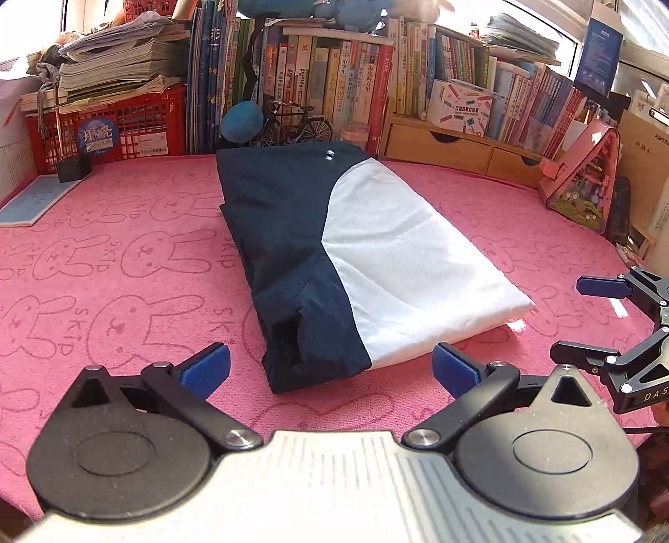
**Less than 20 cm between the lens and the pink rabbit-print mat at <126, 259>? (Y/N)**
N

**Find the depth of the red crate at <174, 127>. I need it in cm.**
approximately 44.0 cm

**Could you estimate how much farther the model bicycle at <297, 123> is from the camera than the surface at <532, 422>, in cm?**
approximately 47.0 cm

